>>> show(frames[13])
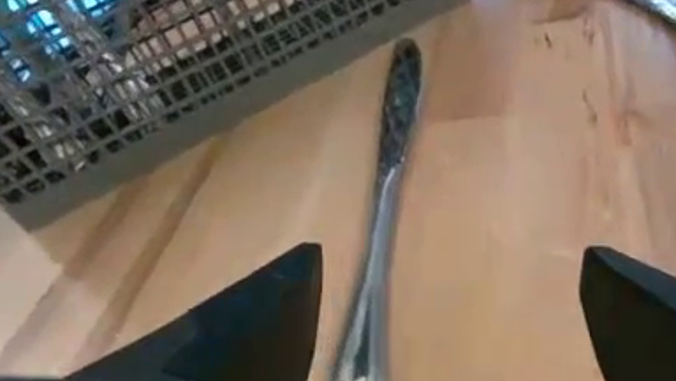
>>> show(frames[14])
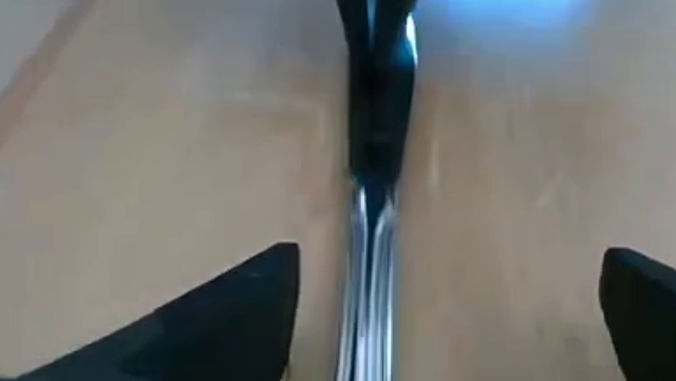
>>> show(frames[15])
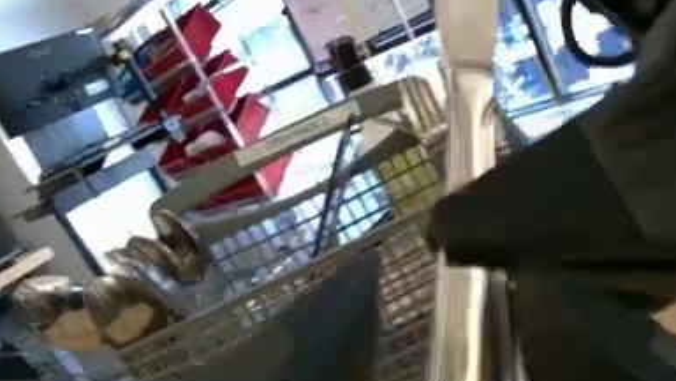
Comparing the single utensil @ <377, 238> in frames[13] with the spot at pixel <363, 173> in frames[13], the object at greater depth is the spot at pixel <363, 173> in frames[13].
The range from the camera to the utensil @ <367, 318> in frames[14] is 12.1 centimetres.
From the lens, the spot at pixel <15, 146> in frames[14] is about 17.7 centimetres away.
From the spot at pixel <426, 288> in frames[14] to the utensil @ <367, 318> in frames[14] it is 1.7 centimetres.
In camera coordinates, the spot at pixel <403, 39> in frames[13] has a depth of 36.3 centimetres.
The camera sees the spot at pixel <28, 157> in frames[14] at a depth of 17.3 centimetres.
